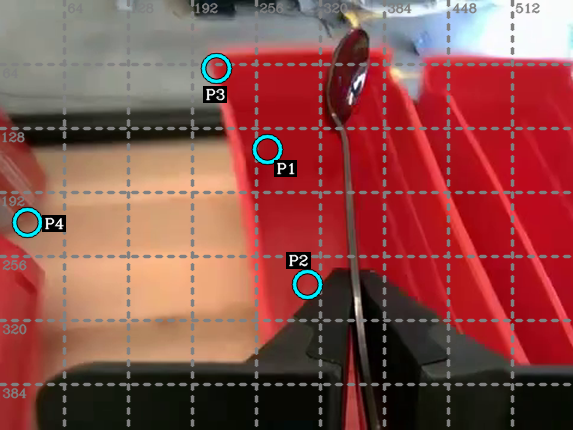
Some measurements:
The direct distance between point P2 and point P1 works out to 3.7 inches.
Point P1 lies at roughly 10.3 inches from the camera.
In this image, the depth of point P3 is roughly 8.4 inches.
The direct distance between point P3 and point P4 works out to 6.4 inches.
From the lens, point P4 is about 10.2 inches away.
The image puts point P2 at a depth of 9.5 inches.
